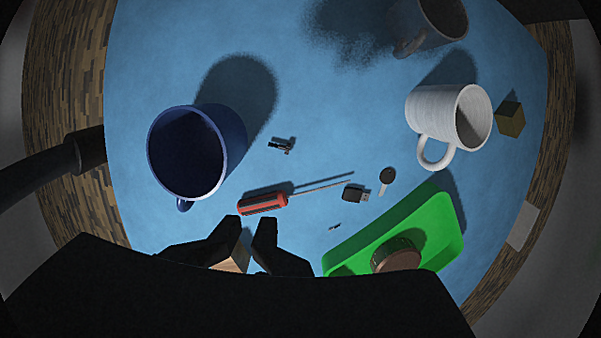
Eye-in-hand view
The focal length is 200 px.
[INFO] depth reading for the USB stick at pixel (x=354, y=194): 25.3 cm
[INFO] dist the block at pixel (x=235, y=260) to the spot at (x=122, y=183): 23.8 cm
[INFO] lens-to-screwdriver at pixel (x=272, y=200) distance: 23.9 cm
[INFO] the spot at (x=442, y=93)/the spot at (x=365, y=248) farther from lens: the spot at (x=365, y=248)
[INFO] real distance the key at pixel (x=386, y=179) to the bolt at pixel (x=281, y=146): 14.4 cm
[INFO] distance from camera to the mug at pixel (x=195, y=149): 23.4 cm
